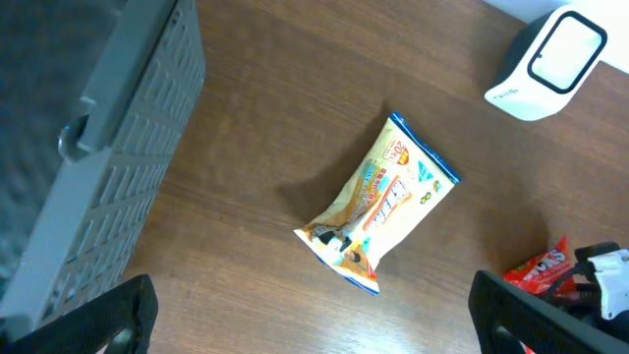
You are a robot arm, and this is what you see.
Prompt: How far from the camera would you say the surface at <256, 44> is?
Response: It's roughly 0.422 metres from the lens.

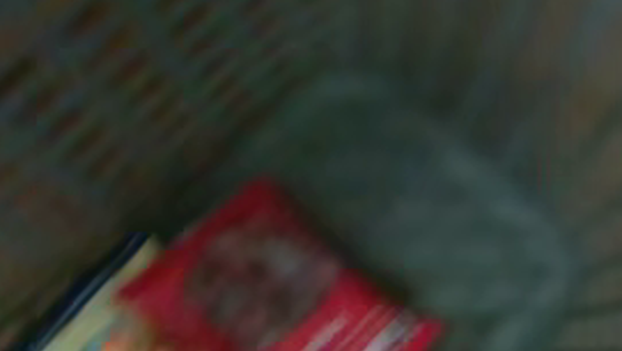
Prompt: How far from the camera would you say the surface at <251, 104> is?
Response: It's roughly 0.464 metres from the lens.

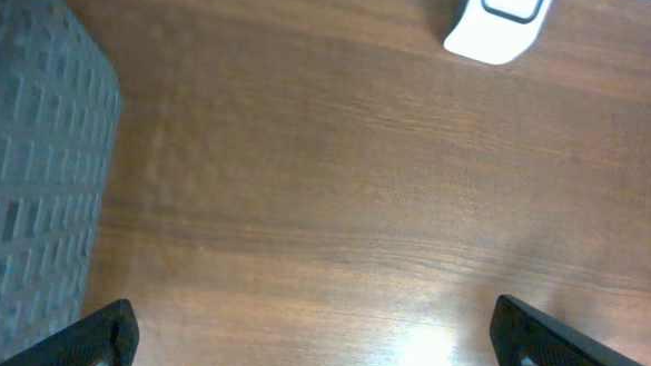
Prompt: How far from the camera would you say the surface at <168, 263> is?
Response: It's roughly 0.412 metres from the lens.

